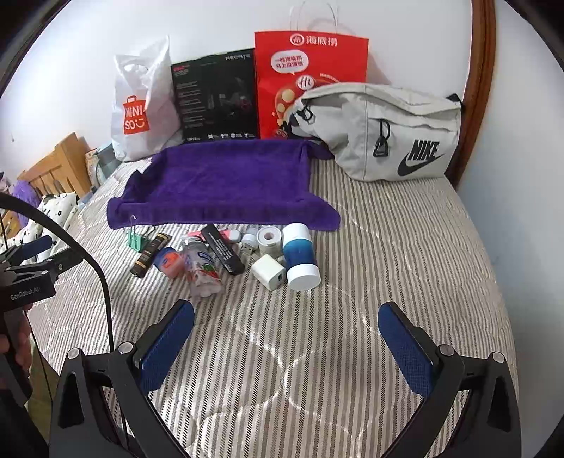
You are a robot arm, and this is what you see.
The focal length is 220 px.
Query: Depth reading at the grey Nike waist bag @ (384, 130)?
Result: Roughly 298 millimeters.
Query: farther from camera: the striped bed @ (387, 246) than the spot at (251, 88)?
Result: No.
Query: Give me the range from the camera to the spot at (413, 275).
Result: Roughly 251 millimeters.
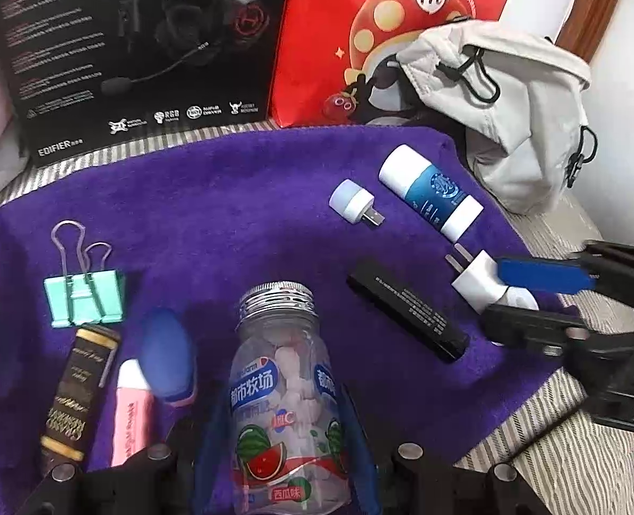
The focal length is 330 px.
Query: Depth reading at the purple fleece cloth @ (236, 203)?
Result: Roughly 201 millimeters.
Query: farther from camera: the spot at (445, 277) than the spot at (420, 327)?
Result: Yes.
Query: Give me the range from the camera to the spot at (348, 328).
Result: Roughly 170 millimeters.
